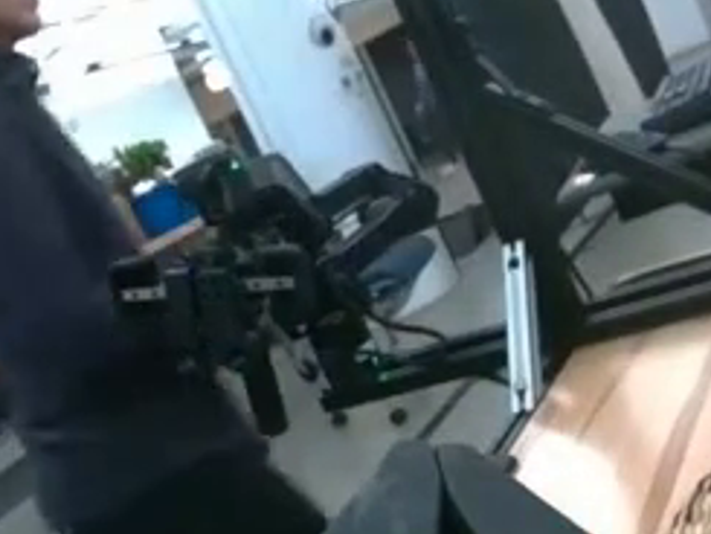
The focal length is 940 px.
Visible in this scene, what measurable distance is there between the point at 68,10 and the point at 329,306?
399.0cm

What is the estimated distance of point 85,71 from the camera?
177.44 inches

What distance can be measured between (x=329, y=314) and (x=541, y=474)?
35.7 centimetres

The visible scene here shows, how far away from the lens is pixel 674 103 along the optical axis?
123.4cm

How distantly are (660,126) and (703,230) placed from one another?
0.326 meters

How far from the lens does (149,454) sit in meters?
1.015

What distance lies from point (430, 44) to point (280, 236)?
0.788 feet

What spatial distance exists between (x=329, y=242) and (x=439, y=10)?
25.4 cm

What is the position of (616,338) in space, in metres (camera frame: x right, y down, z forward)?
(0.221, 0.061, 0.804)

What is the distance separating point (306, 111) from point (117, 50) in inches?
42.65

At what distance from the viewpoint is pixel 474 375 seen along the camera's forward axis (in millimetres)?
901

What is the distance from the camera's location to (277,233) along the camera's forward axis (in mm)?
909

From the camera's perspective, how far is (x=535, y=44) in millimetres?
4453

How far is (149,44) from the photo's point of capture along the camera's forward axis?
4678mm

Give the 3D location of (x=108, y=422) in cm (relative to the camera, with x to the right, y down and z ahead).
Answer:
(-26.7, 16.9, 101.4)

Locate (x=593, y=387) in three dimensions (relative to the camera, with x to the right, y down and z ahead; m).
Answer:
(0.181, 0.092, 0.721)

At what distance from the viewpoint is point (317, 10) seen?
4139 millimetres

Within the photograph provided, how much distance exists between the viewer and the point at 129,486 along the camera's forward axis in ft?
3.318
